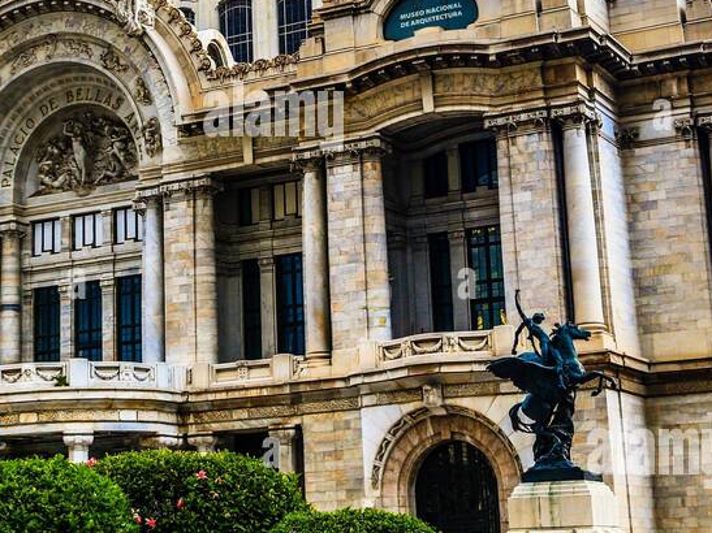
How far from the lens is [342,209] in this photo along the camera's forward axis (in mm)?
39146

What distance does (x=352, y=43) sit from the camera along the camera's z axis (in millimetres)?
40338

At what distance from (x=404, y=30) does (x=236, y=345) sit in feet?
33.5

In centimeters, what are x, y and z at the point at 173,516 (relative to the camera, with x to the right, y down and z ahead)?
(-269, 368, 2263)

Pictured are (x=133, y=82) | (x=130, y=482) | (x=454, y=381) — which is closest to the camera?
(x=130, y=482)

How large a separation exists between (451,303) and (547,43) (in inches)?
312

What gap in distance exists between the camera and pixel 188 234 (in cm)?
4205

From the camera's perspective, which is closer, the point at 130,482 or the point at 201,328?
the point at 130,482

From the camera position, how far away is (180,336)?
4152 centimetres

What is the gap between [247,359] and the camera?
4234cm

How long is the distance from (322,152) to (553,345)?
14705 mm

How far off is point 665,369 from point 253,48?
2053 centimetres

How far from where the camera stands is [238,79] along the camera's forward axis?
42.2m

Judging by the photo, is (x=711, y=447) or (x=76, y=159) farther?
(x=76, y=159)

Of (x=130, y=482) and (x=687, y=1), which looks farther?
(x=687, y=1)

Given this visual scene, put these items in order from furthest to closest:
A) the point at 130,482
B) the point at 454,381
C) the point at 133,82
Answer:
the point at 133,82, the point at 454,381, the point at 130,482

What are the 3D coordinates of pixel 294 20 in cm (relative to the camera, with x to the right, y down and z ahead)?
(-210, -847, 5212)

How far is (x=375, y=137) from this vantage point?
128ft

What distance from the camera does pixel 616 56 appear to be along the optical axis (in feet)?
127

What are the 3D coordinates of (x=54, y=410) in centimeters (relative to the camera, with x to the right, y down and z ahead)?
(-757, 360, 3824)

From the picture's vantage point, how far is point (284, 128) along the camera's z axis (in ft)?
134

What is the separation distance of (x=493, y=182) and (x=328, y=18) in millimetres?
6228

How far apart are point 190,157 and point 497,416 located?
11.9 m
